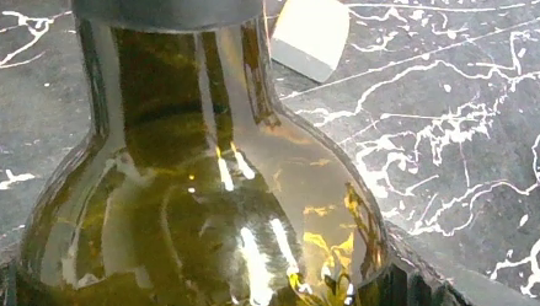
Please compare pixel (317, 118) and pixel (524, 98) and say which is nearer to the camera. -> Pixel (317, 118)
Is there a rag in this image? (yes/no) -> No
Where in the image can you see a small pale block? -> (310, 31)
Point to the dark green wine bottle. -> (209, 236)
